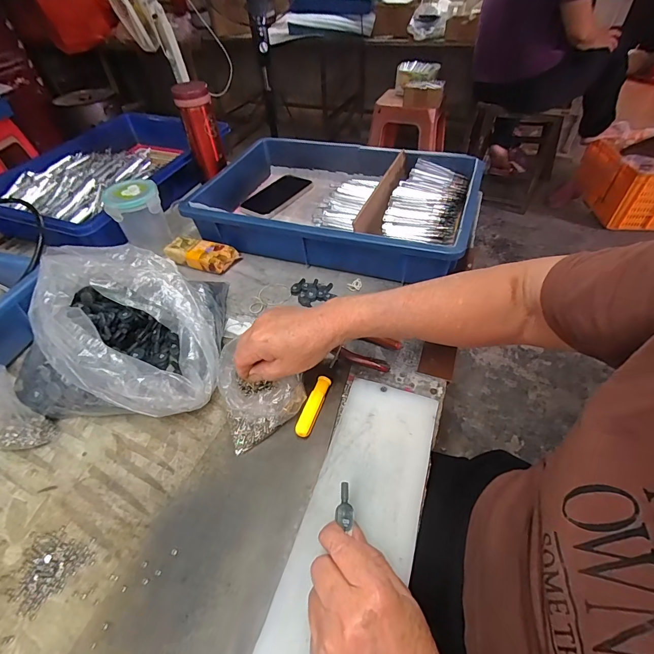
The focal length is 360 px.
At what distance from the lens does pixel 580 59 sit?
1.176 meters

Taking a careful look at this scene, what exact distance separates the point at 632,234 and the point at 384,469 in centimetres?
174.2

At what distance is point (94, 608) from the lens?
11.06 inches

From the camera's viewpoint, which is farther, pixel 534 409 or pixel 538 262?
pixel 534 409

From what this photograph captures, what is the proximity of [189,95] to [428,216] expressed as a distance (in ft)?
1.421

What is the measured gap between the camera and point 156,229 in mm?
577

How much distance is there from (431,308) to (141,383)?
0.949 feet

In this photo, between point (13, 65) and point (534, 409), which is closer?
point (534, 409)

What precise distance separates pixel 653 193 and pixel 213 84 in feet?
6.564

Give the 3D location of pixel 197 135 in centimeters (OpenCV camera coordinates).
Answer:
(-22.8, -33.6, 63.2)

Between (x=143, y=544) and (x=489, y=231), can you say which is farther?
(x=489, y=231)

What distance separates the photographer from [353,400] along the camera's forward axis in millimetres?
384

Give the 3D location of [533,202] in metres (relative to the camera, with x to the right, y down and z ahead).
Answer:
(0.955, -0.573, 1.661)

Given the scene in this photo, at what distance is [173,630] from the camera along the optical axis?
26.9 centimetres

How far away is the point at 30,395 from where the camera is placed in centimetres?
37.3

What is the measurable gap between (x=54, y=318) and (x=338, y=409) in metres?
0.309

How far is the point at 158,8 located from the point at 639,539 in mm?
2008

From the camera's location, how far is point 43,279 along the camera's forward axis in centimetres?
39.3

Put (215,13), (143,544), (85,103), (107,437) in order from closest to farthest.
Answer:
(143,544), (107,437), (215,13), (85,103)

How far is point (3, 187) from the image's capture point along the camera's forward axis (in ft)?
2.055

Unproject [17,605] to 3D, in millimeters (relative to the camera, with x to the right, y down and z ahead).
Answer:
(-244, 219, 283)

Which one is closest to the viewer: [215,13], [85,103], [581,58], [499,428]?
[499,428]

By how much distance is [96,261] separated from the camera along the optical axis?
39.8 cm
